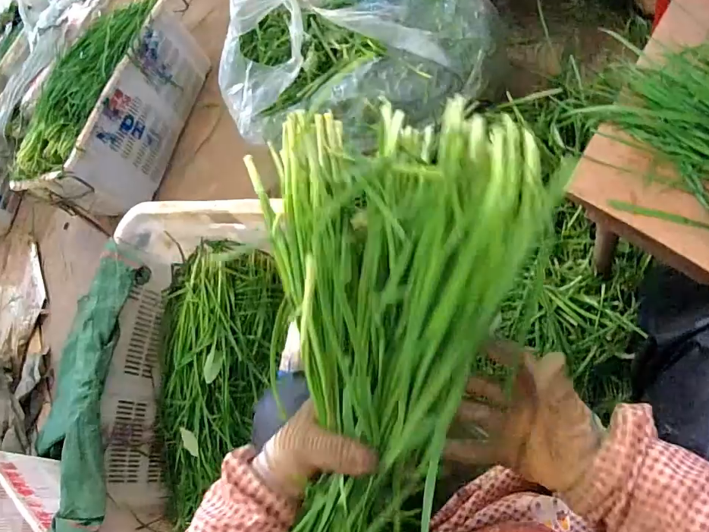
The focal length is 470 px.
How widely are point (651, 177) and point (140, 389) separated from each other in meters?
0.964

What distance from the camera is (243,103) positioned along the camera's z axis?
2.597 ft

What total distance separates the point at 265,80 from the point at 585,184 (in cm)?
57.7

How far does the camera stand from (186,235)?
0.869m

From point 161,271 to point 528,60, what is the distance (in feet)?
3.244

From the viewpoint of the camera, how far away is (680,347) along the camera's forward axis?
36.4 cm

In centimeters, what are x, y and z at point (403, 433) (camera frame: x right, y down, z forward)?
(3.2, 11.3, 30.0)

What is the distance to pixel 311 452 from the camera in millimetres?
313

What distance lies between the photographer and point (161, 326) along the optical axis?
3.007ft

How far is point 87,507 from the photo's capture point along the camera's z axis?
0.679m

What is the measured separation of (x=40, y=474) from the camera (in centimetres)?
93.7

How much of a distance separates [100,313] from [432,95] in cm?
70.0

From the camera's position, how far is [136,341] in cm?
86.7

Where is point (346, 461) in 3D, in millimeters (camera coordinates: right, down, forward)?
(-8, 133, 301)

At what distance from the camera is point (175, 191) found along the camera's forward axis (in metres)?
1.372

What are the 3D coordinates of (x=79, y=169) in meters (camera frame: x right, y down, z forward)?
(-0.755, -0.273, 1.091)
